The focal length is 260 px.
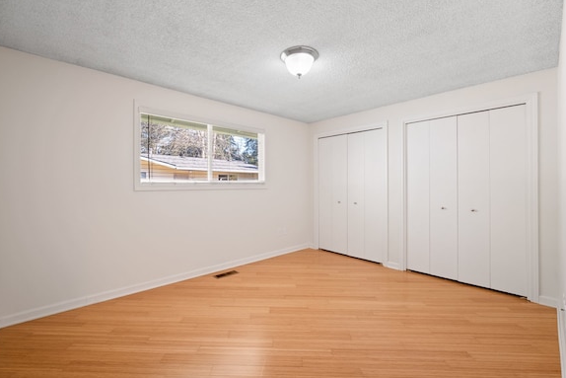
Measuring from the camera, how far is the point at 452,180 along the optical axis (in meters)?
3.44

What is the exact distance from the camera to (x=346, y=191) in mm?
4608

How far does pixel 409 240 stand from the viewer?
387 centimetres

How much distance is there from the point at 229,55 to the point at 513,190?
3.39m

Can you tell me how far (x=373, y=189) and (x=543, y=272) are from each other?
207cm

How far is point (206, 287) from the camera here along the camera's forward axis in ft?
10.2

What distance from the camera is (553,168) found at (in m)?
2.78

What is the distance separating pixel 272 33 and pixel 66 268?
114 inches

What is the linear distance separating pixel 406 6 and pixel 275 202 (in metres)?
3.29

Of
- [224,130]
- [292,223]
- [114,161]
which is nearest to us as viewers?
[114,161]

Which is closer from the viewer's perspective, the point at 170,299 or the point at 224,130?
the point at 170,299

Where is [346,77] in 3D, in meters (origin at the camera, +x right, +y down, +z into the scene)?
(0.71, -1.26, 2.93)

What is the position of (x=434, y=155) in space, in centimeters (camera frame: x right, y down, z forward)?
(203, -46, 359)

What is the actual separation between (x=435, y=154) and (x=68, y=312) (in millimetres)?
4580

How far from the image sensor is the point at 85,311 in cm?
246

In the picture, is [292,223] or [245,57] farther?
[292,223]

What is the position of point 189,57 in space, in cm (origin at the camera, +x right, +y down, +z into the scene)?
(-89, -126, 240)

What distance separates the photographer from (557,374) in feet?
5.84

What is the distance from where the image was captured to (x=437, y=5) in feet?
5.76

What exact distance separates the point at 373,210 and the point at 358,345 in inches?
99.9

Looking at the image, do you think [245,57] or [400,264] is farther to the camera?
[400,264]

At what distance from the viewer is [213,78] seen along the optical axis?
2.89m

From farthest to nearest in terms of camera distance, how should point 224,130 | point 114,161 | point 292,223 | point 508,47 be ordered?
point 292,223
point 224,130
point 114,161
point 508,47
